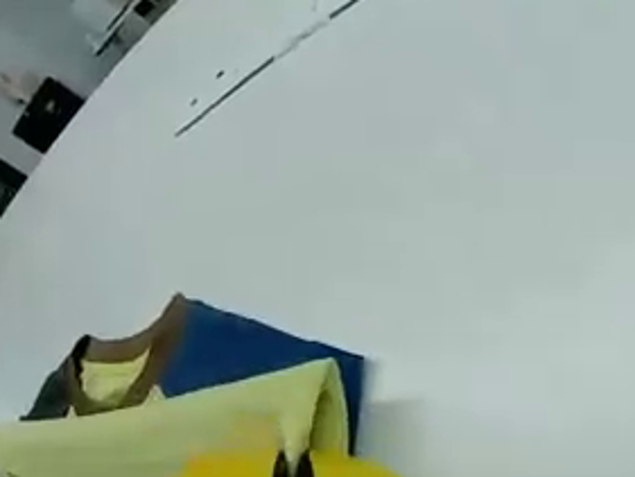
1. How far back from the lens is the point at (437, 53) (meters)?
0.213 m.
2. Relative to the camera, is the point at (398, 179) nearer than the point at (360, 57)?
Yes.
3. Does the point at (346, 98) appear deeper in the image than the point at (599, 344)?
Yes.
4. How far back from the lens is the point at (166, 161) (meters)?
0.390 m.
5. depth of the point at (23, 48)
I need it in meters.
2.172 m.
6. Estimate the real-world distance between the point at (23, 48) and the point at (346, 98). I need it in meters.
2.735 m.
